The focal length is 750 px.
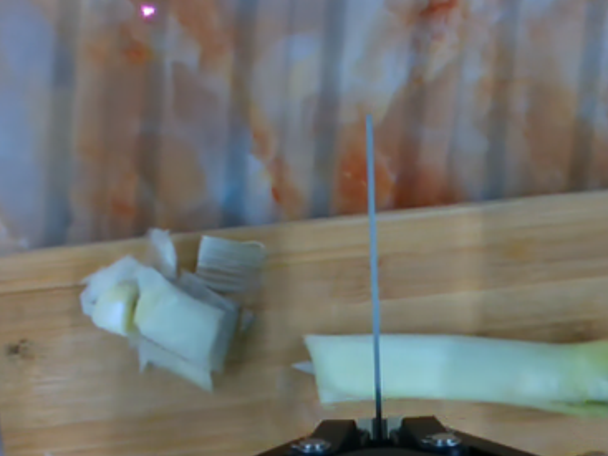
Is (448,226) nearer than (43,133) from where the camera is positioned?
Yes

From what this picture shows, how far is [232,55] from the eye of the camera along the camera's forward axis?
0.353 m

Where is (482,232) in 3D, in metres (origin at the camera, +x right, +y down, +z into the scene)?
(0.080, 0.002, 0.331)

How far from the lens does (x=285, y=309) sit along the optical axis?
33.8 cm

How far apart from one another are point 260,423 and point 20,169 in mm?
161

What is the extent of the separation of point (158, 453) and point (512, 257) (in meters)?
0.182

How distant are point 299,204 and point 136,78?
94 millimetres

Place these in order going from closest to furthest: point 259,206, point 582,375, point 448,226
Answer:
point 582,375, point 448,226, point 259,206

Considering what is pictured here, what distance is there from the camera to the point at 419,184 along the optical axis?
0.348 metres

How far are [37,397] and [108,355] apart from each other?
0.037m

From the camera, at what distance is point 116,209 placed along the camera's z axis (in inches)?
14.19

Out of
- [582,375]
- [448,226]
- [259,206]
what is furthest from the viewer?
[259,206]

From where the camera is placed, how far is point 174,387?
0.344m

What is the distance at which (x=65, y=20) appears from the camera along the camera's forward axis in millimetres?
358

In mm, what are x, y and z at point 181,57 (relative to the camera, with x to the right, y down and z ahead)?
(-56, -79, 355)

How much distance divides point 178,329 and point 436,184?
133mm

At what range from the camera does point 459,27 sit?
0.343 meters

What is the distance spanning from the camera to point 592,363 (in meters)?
0.310

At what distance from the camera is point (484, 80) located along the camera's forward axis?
34.3 centimetres

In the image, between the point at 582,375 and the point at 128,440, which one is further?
the point at 128,440

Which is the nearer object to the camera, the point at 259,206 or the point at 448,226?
the point at 448,226

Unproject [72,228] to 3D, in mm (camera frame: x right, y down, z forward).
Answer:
(-107, 0, 362)

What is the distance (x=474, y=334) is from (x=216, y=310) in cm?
11.5
